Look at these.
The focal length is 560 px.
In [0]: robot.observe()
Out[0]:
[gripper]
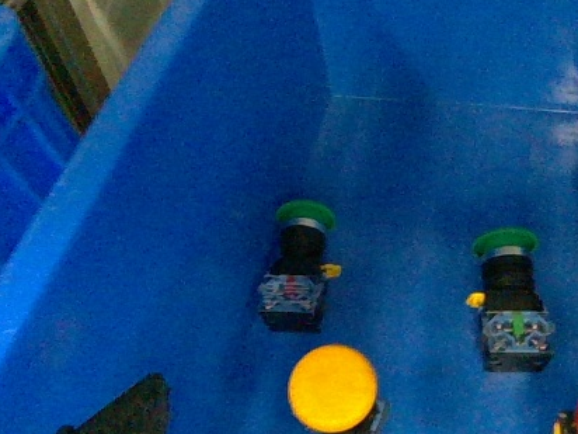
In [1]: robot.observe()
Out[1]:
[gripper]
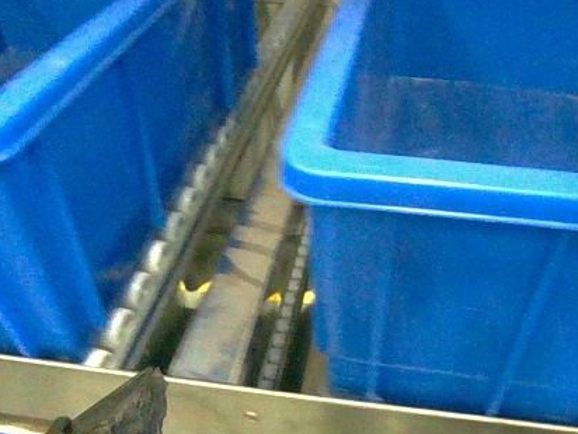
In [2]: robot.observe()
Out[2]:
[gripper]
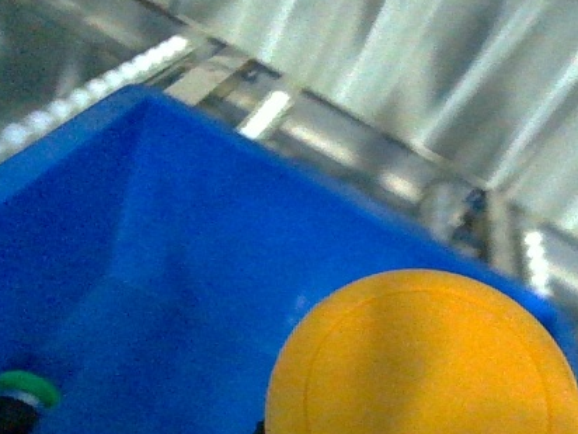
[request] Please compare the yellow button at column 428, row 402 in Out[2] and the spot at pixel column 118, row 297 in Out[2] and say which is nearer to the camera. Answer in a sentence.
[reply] The yellow button at column 428, row 402 in Out[2] sits closer.
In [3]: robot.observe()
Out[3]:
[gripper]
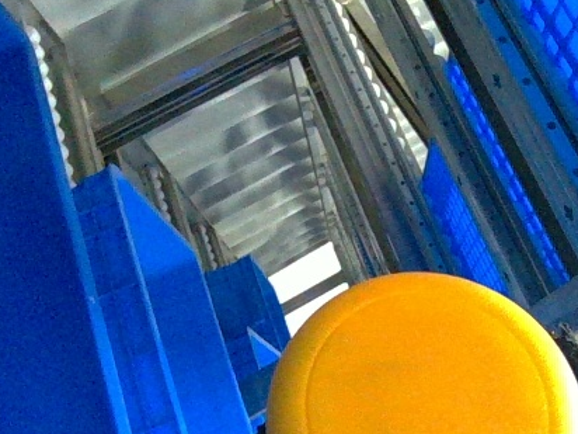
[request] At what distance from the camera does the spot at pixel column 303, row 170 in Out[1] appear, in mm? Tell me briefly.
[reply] Roughly 204 mm from the viewpoint.
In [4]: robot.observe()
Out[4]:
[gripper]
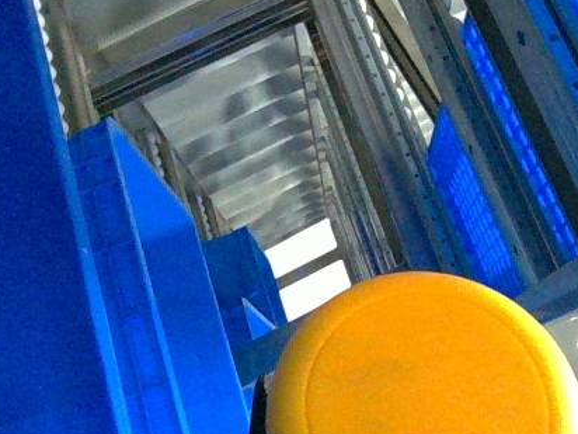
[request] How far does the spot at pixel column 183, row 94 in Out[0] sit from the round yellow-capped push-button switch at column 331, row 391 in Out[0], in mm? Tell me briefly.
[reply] Just about 144 mm.
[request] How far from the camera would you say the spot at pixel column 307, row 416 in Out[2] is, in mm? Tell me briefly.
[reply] Approximately 66 mm.
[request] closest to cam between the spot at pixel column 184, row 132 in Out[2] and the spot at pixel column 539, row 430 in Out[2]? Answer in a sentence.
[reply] The spot at pixel column 539, row 430 in Out[2] is closest.
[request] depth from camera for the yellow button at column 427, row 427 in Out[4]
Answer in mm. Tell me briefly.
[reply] Roughly 61 mm.
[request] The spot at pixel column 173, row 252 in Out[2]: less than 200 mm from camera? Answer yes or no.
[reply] no
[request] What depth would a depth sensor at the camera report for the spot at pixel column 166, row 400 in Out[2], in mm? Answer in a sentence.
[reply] It's roughly 393 mm from the lens.
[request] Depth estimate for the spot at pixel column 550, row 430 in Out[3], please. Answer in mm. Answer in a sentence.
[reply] The camera is 60 mm from the spot at pixel column 550, row 430 in Out[3].
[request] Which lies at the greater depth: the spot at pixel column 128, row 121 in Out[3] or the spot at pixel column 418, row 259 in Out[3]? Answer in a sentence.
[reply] The spot at pixel column 128, row 121 in Out[3] is further.
